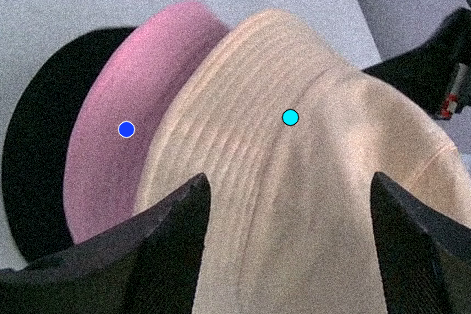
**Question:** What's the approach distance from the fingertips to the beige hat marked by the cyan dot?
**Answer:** 7.4 centimetres

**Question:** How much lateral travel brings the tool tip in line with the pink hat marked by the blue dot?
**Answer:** 9.0 centimetres to the left

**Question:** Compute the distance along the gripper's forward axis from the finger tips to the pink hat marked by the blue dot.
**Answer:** 7.1 centimetres

